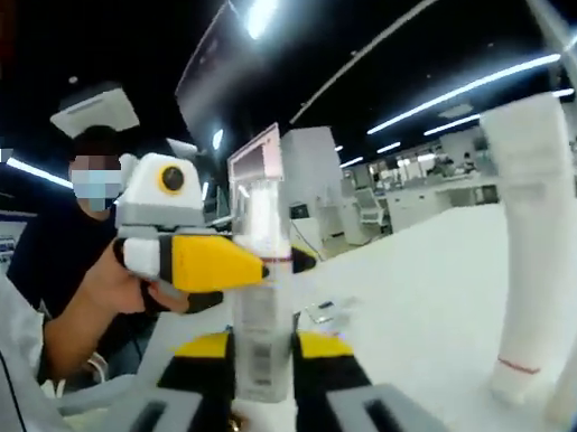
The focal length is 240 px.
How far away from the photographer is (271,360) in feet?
0.30

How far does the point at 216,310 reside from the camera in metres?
0.42

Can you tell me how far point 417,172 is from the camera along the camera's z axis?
4711 mm

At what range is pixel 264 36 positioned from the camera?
200.8 centimetres

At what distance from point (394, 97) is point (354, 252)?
4617 millimetres

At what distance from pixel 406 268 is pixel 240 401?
369mm

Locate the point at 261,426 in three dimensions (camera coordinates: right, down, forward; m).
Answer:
(-0.016, 0.164, 0.128)

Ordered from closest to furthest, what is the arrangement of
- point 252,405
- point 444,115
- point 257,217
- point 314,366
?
point 314,366
point 257,217
point 252,405
point 444,115

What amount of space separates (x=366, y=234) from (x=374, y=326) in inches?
144.74

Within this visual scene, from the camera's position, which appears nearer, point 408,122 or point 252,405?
point 252,405

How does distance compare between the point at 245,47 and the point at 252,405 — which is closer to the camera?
the point at 252,405

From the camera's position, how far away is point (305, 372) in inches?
2.99

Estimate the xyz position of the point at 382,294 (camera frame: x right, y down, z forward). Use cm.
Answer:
(14.7, 11.7, 32.7)

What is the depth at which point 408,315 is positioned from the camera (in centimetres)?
24.8

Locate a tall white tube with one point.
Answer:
[531, 246]

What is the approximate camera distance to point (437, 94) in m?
3.59

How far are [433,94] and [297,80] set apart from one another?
2857 millimetres

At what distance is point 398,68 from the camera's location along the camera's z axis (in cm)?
294.3
